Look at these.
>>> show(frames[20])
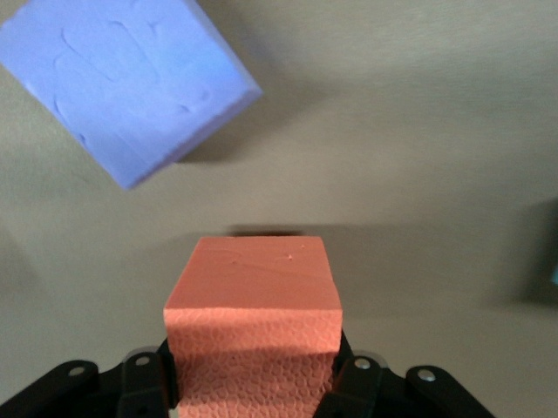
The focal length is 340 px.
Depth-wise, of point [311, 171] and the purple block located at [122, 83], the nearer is the purple block located at [122, 83].
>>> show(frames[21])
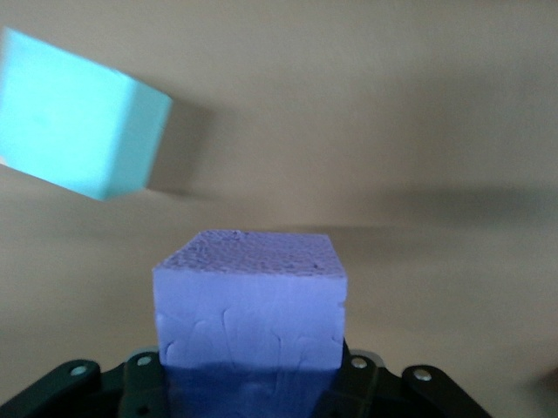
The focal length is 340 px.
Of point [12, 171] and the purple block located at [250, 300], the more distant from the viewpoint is point [12, 171].
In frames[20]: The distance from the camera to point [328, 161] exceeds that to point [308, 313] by six centimetres.
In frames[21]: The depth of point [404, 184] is twenty-two centimetres.
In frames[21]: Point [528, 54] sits twenty-one centimetres from the camera.
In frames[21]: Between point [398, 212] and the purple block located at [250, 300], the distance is fifteen centimetres.
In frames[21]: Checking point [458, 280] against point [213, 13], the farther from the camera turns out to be point [458, 280].
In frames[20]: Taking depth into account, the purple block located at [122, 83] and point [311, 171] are ten centimetres apart.
